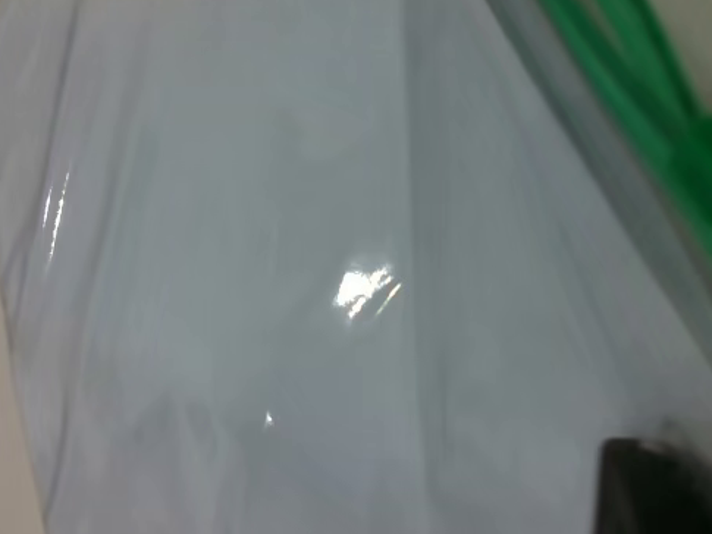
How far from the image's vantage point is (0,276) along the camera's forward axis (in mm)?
334

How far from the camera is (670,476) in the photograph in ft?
0.365

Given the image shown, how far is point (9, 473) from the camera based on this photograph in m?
0.314

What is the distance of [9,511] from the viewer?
0.311 m
